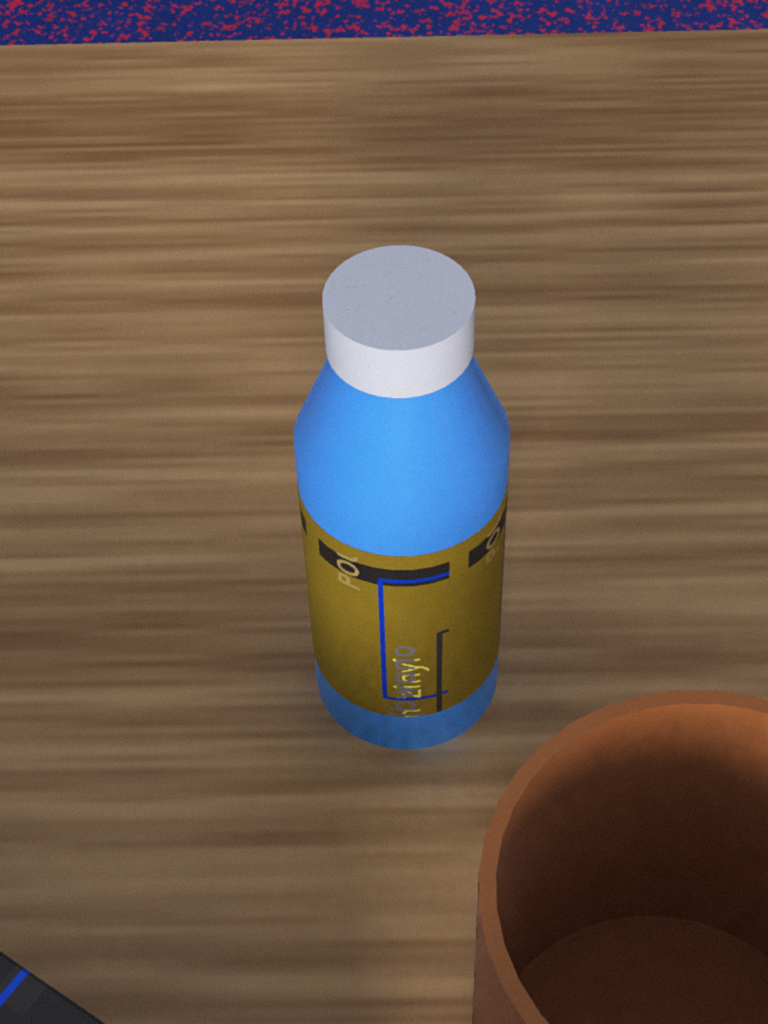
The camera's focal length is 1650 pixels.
(1) Please report the distance between the lens and the bottle at 403,502. Tell me briefly.
Solution: The z-distance from the camera to the bottle at 403,502 is 13.3 in.
(2) Which sits further from the lens, point 714,4 or point 211,46? Tell me briefly.
Solution: Between point 211,46 and point 714,4, the object deeper in the scene is point 714,4.
(3) Give me the depth of point 547,686. Tell me briefly.
Solution: The distance from the camera to point 547,686 is 16.5 in.
